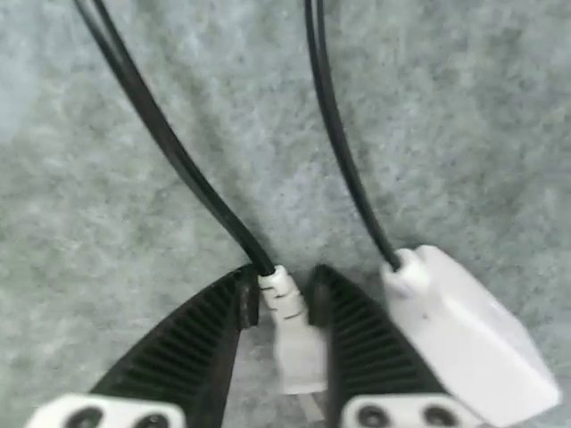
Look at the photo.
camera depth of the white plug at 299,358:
11.5 cm.
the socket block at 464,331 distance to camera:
10.0 cm.
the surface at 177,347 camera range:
9.1 cm.
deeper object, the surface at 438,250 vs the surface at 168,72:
The surface at 438,250.
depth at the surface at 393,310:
10.5 cm.
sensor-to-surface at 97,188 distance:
10.2 cm.
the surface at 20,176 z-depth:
9.9 cm.
